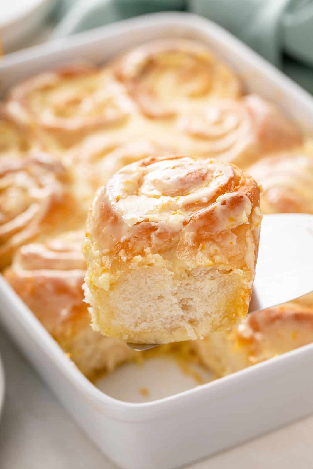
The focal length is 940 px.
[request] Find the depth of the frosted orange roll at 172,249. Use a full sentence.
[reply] Looking through the camera, the frosted orange roll at 172,249 is about 39.0 cm away.
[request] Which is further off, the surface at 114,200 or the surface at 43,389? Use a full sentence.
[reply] For the surface at 114,200 versus the surface at 43,389, the deeper object is the surface at 43,389.
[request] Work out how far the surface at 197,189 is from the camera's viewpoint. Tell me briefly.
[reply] The surface at 197,189 sits 39.6 cm from the camera.
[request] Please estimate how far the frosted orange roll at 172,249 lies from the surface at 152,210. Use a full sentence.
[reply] The straight-line distance between the frosted orange roll at 172,249 and the surface at 152,210 is 1.8 cm.
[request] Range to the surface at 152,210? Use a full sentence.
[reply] The camera sees the surface at 152,210 at a depth of 39.1 cm.
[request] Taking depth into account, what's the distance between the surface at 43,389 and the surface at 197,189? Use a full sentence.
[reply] A straight line from the surface at 43,389 to the surface at 197,189 would be 17.5 cm long.
